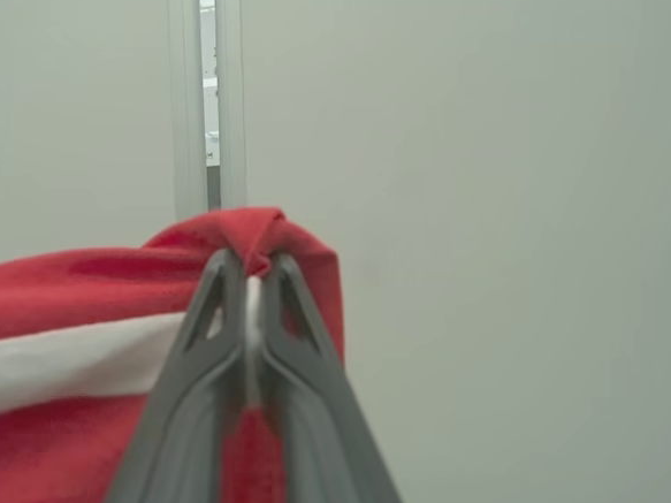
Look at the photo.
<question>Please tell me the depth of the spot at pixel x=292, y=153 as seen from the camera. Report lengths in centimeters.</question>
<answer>39.1 centimeters</answer>
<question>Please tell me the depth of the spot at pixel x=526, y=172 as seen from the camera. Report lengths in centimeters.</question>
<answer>38.7 centimeters</answer>
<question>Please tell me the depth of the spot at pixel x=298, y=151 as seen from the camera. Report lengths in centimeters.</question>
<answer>39.1 centimeters</answer>
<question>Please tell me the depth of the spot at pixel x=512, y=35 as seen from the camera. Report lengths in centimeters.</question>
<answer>38.3 centimeters</answer>
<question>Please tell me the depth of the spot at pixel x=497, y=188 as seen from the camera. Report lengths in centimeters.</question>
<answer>38.9 centimeters</answer>
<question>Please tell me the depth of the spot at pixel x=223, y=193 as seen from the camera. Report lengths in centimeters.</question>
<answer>39.5 centimeters</answer>
